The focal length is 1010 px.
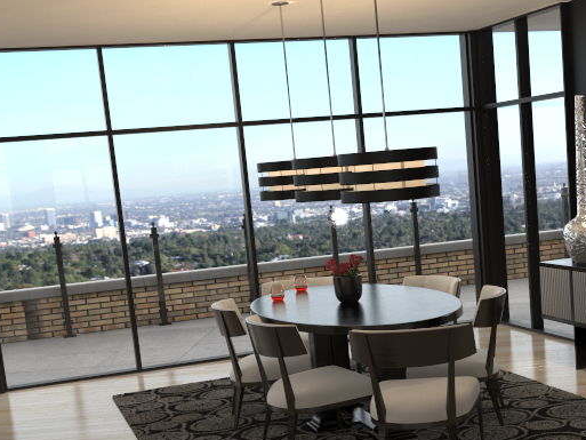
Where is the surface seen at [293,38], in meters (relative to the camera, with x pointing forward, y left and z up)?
(9.05, -0.01, 1.56)

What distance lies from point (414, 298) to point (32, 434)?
2769 mm

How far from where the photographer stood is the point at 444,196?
9.52m

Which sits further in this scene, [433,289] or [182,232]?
[182,232]

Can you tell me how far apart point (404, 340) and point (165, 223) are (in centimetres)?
434

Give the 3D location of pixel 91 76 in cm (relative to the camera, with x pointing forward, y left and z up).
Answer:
(868, 163, 116)

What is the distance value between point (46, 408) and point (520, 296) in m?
4.26

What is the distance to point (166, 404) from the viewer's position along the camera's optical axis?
24.1 feet

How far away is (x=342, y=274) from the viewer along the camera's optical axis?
6307mm

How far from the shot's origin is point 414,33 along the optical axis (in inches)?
368

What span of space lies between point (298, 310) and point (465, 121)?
402 cm

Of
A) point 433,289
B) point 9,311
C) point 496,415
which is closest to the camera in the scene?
point 496,415

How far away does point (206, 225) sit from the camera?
29.3 feet

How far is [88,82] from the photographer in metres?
8.67

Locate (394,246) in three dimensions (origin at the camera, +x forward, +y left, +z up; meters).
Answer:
(9.41, -0.95, -0.24)

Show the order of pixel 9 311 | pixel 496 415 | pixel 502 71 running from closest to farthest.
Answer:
pixel 496 415 → pixel 9 311 → pixel 502 71

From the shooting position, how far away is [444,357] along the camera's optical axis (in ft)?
16.1

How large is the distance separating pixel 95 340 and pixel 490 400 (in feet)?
12.2

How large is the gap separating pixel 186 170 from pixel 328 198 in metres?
3.02

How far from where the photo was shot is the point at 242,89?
29.5 feet

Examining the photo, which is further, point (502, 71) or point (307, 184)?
point (502, 71)

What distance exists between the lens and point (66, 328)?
8.66m

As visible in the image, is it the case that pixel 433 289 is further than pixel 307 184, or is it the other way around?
pixel 433 289
